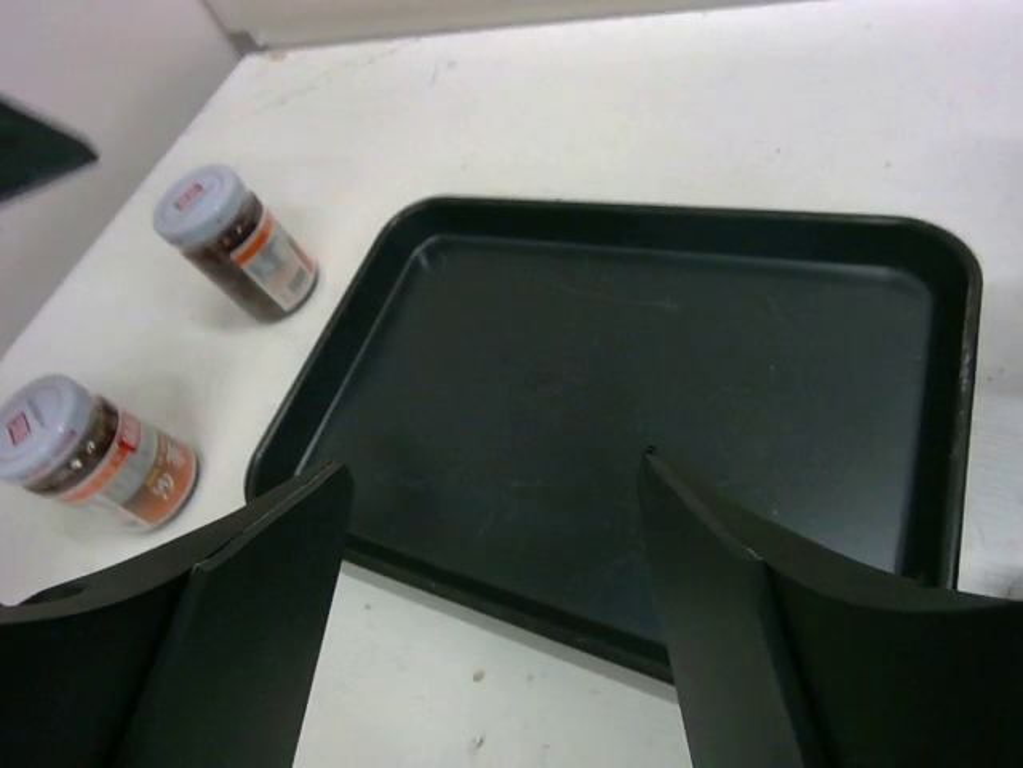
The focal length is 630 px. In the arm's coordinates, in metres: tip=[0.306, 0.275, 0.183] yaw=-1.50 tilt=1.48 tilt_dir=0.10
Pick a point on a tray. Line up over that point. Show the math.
Tray: pixel (509, 348)
Spot straight below the gripper: (625, 627)
Offset right in the image ~ -0.050 m
Offset up in the image ~ 0.162 m
Image right, in the arm's axes = (cos(yaw), sin(yaw)) = (cos(-1.50), sin(-1.50)) = (0.071, -0.997)
Image up, in the arm's axes = (-sin(yaw), cos(yaw)) = (0.997, 0.071)
Move = offset right * image right + offset up * image up = -0.050 * (0.071, -0.997) + 0.162 * (0.997, 0.071) = (0.158, 0.061) m
Target = tip + move = (0.306, 0.275) + (0.158, 0.061) = (0.464, 0.336) m
Length of the move = sqrt(0.158**2 + 0.061**2) = 0.169 m
Already lined up (within 0.02 m)? 0.169 >= 0.02, so no
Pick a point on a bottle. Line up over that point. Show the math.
Bottle: pixel (208, 215)
Spot straight below the gripper: (625, 627)
Offset right in the image ~ -0.206 m
Offset up in the image ~ 0.233 m
Image right, in the arm's axes = (cos(yaw), sin(yaw)) = (cos(-1.50), sin(-1.50)) = (0.071, -0.997)
Image up, in the arm's axes = (-sin(yaw), cos(yaw)) = (0.997, 0.071)
Move = offset right * image right + offset up * image up = -0.206 * (0.071, -0.997) + 0.233 * (0.997, 0.071) = (0.218, 0.222) m
Target = tip + move = (0.306, 0.275) + (0.218, 0.222) = (0.524, 0.497) m
Length of the move = sqrt(0.218**2 + 0.222**2) = 0.311 m
Already lined up (within 0.02 m)? 0.311 >= 0.02, so no
